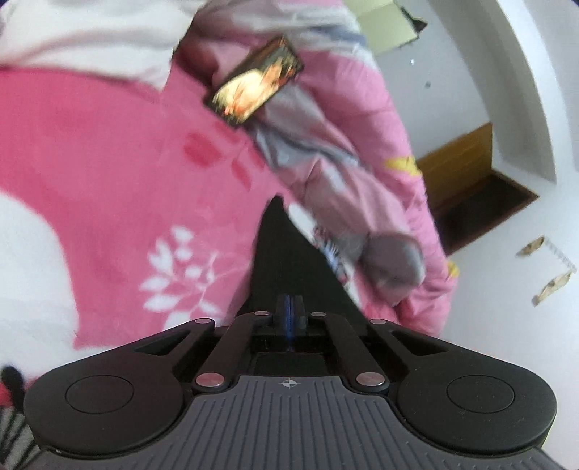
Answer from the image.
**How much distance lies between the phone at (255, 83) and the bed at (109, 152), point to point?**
roughly 0.277 m

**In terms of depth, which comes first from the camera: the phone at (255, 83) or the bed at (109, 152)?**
The nearer one is the bed.

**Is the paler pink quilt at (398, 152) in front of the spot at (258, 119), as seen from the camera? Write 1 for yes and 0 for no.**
0

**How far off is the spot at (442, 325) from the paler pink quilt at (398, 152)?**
~0.643 m

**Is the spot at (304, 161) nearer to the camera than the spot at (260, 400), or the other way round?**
Closer: the spot at (260, 400)

